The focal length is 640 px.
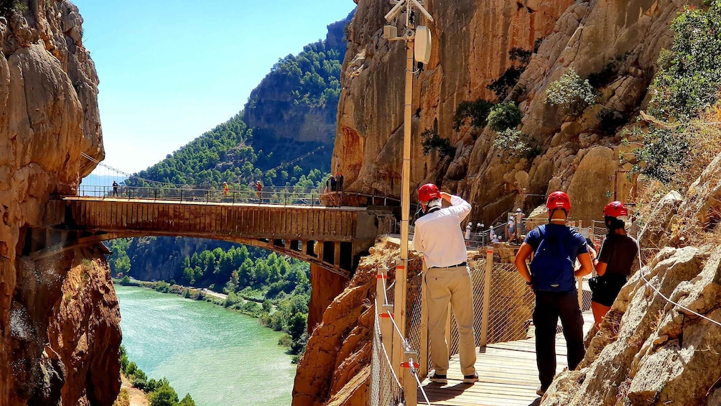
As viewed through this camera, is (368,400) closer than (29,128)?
Yes

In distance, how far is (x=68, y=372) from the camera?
86.0ft

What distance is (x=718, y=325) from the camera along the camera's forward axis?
336 cm

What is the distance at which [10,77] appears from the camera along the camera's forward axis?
22.8m

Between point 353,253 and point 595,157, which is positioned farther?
point 353,253

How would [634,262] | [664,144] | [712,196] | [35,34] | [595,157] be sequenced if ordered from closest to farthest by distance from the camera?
1. [712,196]
2. [634,262]
3. [664,144]
4. [595,157]
5. [35,34]

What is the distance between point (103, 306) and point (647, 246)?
2925 cm

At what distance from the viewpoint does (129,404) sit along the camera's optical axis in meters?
35.6

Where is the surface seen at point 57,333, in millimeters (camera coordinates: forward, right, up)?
(25656, -12213, -5261)

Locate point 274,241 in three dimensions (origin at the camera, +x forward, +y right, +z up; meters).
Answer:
(27.17, -3.66, -1.65)

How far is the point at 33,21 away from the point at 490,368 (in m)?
24.6

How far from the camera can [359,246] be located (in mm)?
25875

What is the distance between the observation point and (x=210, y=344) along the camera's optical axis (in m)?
57.0

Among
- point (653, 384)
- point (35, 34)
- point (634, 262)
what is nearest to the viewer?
point (653, 384)

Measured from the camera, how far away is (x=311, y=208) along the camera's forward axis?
85.6 ft

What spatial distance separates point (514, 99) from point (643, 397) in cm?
2620

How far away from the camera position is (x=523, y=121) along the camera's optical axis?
26312 mm

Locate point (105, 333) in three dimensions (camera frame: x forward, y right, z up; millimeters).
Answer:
(30406, -12179, -6235)

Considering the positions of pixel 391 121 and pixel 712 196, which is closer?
pixel 712 196

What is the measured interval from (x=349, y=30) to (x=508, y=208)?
63.4 feet

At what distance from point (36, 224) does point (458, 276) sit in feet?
74.6

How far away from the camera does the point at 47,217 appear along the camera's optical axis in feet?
84.2

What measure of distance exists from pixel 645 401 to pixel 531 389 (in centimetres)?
334
